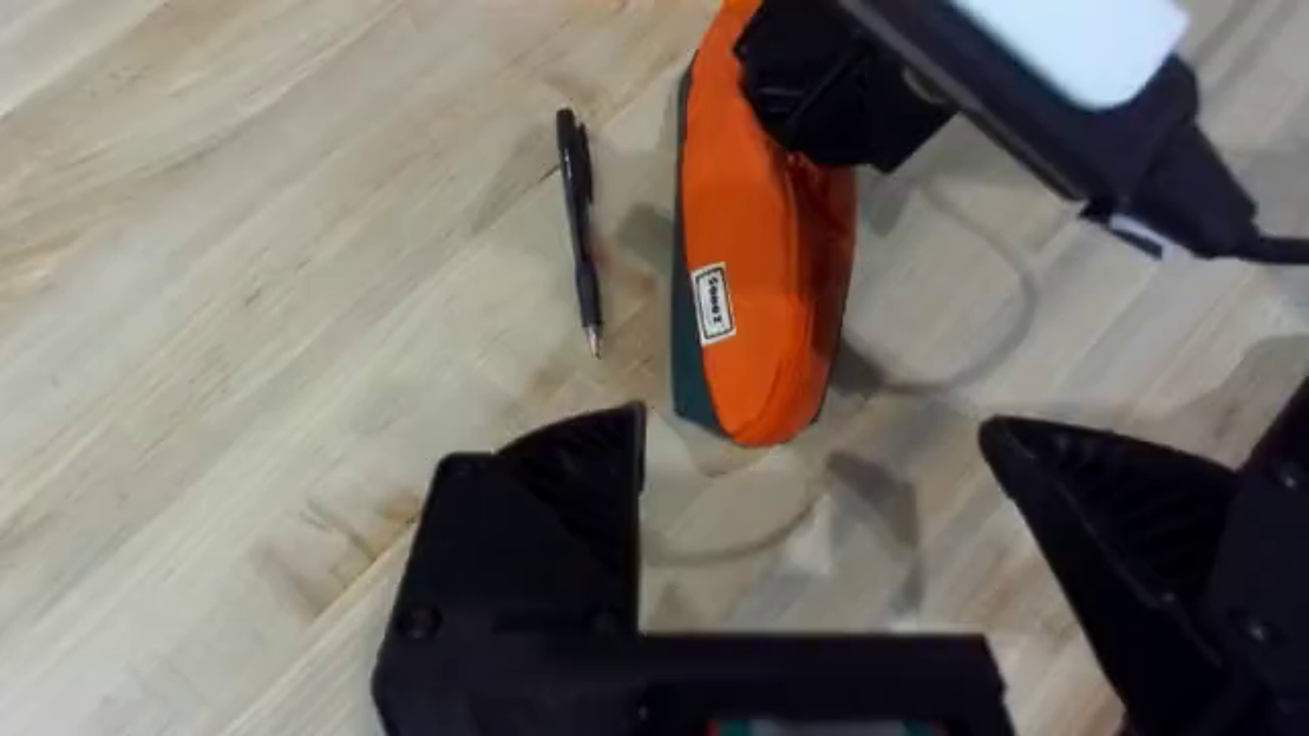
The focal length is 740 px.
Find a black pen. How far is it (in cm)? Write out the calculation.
Location: (575, 152)
Opposite edges: (568, 108), (598, 356)
Size in the image = √((598 − 568)² + (356 − 108)²) = 250 px
Real size ≈ 14.1 cm
Depth = focal length × real size / size in the image = 740 × 14.1 / 250 = 41.7 cm
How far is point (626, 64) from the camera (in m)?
0.434
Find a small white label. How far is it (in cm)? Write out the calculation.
Location: (710, 277)
Opposite edges: (709, 267), (718, 340)
Size in the image = √((718 − 709)² + (340 − 267)²) = 74 px
Real size ≈ 3.6 cm
Depth = focal length × real size / size in the image = 740 × 3.6 / 74 = 36.0 cm
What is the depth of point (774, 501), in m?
0.380
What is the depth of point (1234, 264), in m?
0.428
